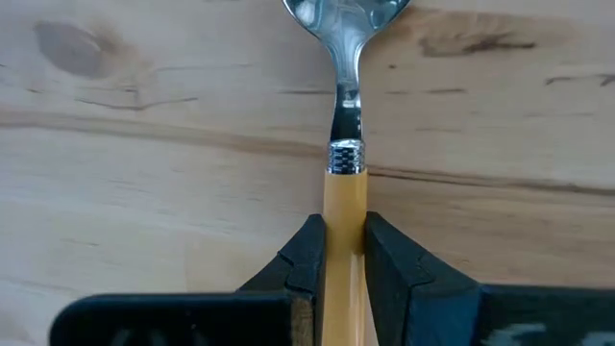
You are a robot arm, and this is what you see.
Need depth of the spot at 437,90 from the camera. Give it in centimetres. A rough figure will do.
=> roughly 10 centimetres
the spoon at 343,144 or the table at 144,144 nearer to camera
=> the spoon
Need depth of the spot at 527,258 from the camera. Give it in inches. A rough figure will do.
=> roughly 4 inches
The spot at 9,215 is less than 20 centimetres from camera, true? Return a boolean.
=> true
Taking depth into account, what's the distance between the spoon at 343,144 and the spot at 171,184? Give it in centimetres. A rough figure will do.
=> roughly 7 centimetres
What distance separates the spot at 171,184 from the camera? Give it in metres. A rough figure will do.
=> roughly 0.12 metres
